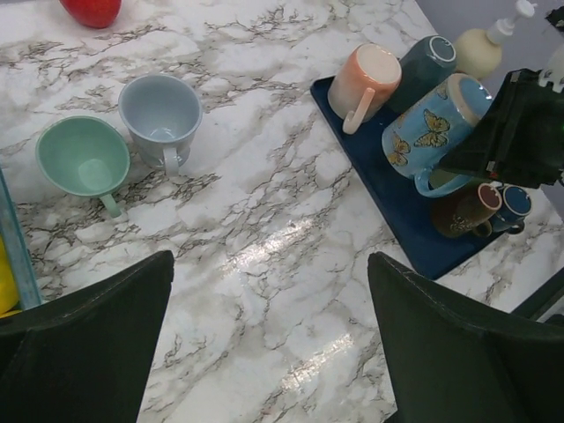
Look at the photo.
Sideways adjustment for the handle at (353,119) (centimetres)? Answer in JSON. Positive means right.
=> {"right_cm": 10.9}
How far does the teal mug at (81,153) sit to either side of the jaws (centimetres)? Answer in JSON. Use signs: + is right.
=> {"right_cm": -23.4}
Along the approach direction, how far must the gripper still advance to reach the teal mug at (81,153) (centimetres)? Answer in JSON.
=> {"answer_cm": 23.5}
Measured only along the gripper's pointing direction, how far away from the fingertips is the handle at (353,119) (centimetres)? Answer in JSON.
=> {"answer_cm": 35.2}
